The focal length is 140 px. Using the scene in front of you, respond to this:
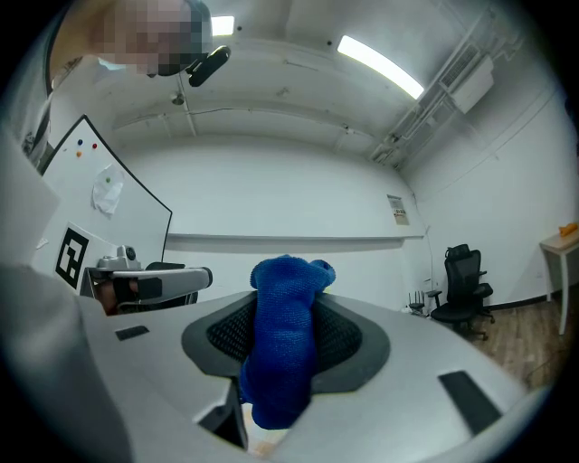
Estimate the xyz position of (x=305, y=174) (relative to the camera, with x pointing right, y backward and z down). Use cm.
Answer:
(22.2, -172.5, -70.2)

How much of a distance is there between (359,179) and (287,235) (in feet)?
4.958

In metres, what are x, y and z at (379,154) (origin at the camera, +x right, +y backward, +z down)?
(1.709, -2.100, -1.390)

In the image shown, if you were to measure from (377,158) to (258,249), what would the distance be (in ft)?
8.788

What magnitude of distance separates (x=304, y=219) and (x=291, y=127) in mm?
1423

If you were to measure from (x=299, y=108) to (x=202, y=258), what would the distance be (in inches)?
92.61

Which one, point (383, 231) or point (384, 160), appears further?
point (384, 160)

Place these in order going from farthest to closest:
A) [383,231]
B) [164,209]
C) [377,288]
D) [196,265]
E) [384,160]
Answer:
[384,160] → [383,231] → [377,288] → [196,265] → [164,209]

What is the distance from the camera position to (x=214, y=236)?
1277mm

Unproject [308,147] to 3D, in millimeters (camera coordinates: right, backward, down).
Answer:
(321, -1945, -1258)

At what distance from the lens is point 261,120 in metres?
1.620

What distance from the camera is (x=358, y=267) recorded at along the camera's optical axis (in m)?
1.599

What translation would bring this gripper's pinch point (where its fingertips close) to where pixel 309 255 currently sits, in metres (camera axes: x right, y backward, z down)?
(0.252, -1.430, 0.262)

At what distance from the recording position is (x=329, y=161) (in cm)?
193.4

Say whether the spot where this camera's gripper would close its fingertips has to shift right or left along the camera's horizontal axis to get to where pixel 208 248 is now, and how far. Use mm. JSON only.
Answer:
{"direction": "left", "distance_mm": 857}

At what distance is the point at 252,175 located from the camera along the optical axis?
5.119 ft

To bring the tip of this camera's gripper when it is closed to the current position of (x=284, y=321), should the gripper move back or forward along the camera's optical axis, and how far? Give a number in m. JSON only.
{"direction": "back", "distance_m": 0.028}

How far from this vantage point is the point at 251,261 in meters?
1.392

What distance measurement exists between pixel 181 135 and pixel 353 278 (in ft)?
10.580

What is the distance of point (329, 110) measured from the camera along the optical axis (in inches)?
64.21

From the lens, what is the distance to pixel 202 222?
49.60 inches

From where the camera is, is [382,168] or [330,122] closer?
[330,122]

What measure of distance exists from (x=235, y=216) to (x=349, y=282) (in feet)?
4.952

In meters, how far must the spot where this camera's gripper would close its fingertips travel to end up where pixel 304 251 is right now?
1.463

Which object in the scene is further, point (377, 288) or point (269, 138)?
point (269, 138)

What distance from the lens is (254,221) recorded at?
137.9 cm

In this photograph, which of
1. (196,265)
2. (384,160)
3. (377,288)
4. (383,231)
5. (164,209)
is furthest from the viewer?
(384,160)
